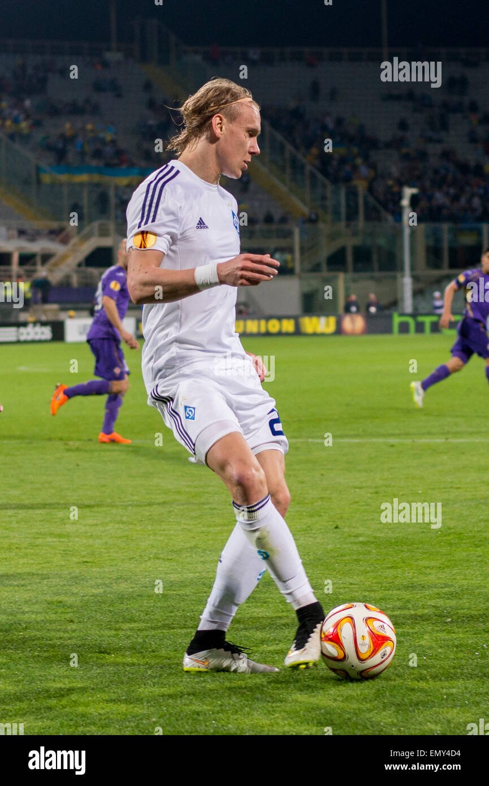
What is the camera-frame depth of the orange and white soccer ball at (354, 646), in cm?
369.9
